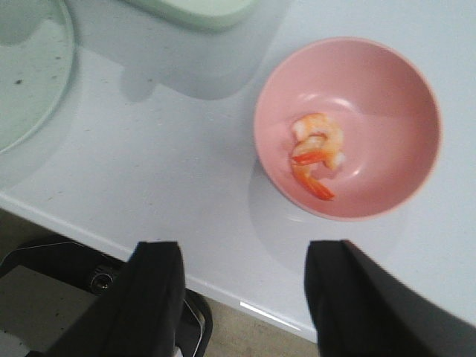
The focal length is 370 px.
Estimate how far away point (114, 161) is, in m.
0.308
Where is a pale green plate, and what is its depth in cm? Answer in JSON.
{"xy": [37, 37], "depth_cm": 31.7}
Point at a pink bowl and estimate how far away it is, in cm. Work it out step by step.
Position in the image: (355, 81)
Opposite edges: (254, 129), (439, 129)
Span in pixels = 439 - 254 = 185 px
Physical span ~ 13.4 cm
Depth = focal length * physical span / span in pixels = 370 * 13.4 / 185 = 26.8 cm
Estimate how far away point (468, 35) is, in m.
0.344
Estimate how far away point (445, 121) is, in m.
0.328
